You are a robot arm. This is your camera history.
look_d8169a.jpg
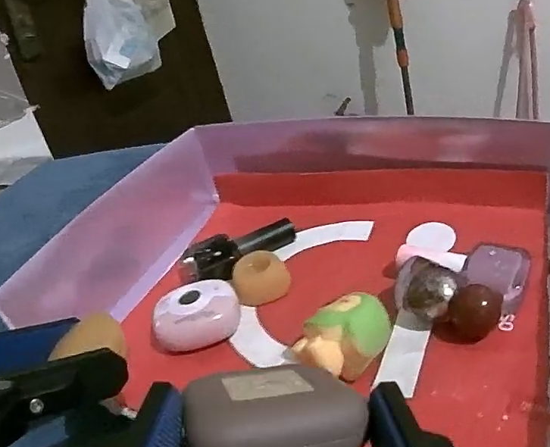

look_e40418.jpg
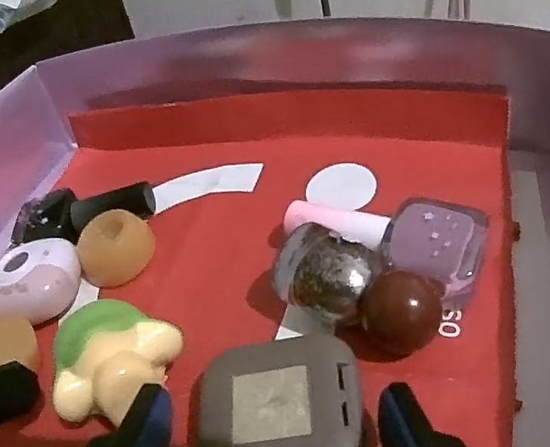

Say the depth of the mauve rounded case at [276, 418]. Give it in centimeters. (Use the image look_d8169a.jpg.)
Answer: About 10.3 centimeters.
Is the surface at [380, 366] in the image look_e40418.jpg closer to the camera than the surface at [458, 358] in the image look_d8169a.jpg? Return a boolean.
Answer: True
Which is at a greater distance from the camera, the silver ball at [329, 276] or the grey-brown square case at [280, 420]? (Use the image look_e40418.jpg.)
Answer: The silver ball.
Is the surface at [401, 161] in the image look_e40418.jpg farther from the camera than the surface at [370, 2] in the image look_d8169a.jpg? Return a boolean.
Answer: False
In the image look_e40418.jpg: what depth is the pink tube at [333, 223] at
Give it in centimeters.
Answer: About 17.1 centimeters.
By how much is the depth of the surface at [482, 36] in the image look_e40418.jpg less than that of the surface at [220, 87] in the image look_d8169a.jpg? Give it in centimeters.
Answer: 148.2 centimeters.
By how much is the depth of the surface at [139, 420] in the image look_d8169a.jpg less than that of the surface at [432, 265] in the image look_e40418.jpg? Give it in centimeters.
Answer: 5.1 centimeters.
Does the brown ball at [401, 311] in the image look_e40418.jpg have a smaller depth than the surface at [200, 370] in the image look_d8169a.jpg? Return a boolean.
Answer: True
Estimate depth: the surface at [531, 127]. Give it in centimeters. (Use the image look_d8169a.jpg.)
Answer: About 25.7 centimeters.
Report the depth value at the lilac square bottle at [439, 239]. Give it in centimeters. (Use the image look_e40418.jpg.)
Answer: About 15.3 centimeters.
